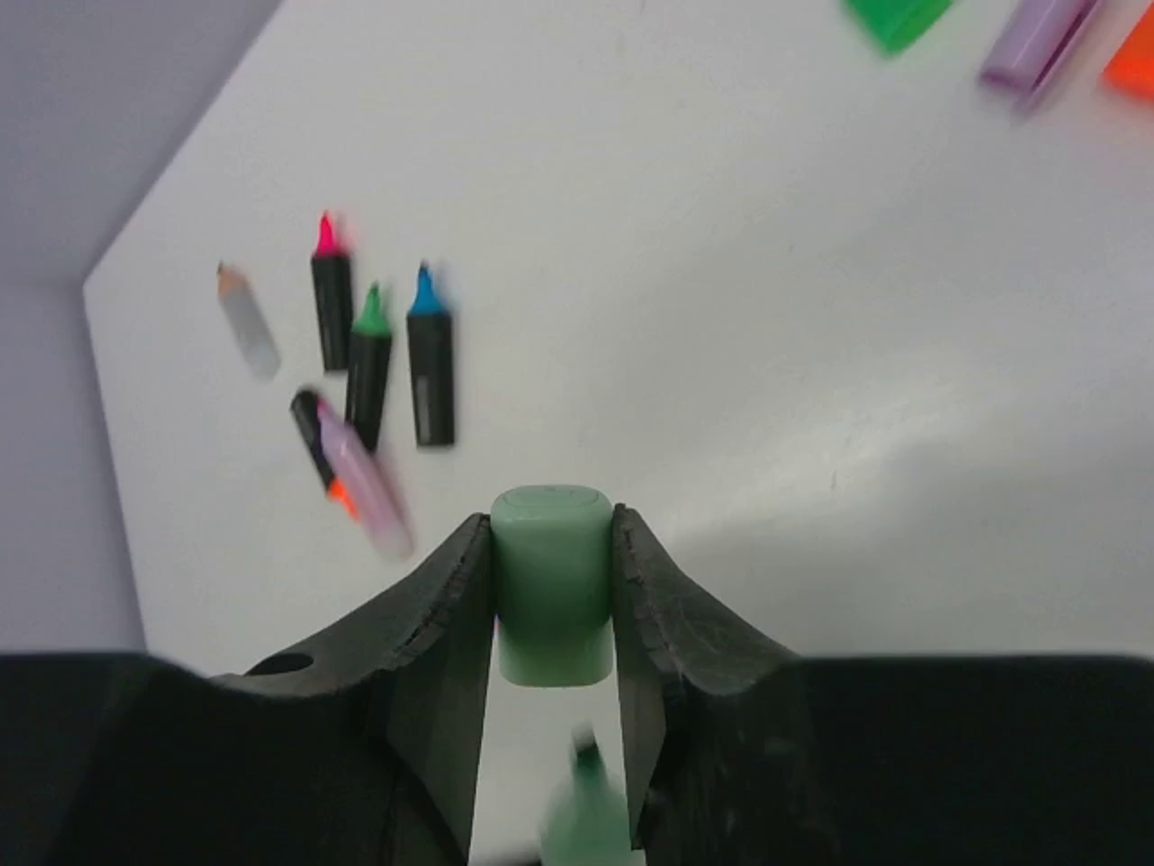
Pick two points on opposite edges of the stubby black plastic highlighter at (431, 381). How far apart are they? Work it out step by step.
True size ≈ 9.7 cm
Edge pixels: (426, 264), (434, 446)
Size in the image = √((434 - 426)² + (446 - 264)²) = 182 px
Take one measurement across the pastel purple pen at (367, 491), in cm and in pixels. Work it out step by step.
True size ≈ 10.2 cm
Edge pixels: (321, 403), (402, 556)
Size in the image = √((402 - 321)² + (556 - 403)²) = 173 px
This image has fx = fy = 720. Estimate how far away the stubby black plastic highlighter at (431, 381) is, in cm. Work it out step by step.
Depth = focal length · true size / size in the image = 720 · 9.7 / 182 = 38.4 cm
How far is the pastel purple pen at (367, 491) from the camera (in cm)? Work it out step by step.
Depth = focal length · true size / size in the image = 720 · 10.2 / 173 = 42.5 cm
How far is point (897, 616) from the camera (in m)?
0.245
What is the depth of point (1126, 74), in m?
0.196
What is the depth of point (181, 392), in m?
0.580
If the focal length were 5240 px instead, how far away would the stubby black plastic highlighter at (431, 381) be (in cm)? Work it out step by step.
Depth = focal length · true size / size in the image = 5240 · 9.7 / 182 = 279.3 cm
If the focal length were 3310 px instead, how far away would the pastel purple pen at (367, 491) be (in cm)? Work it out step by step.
Depth = focal length · true size / size in the image = 3310 · 10.2 / 173 = 195.2 cm
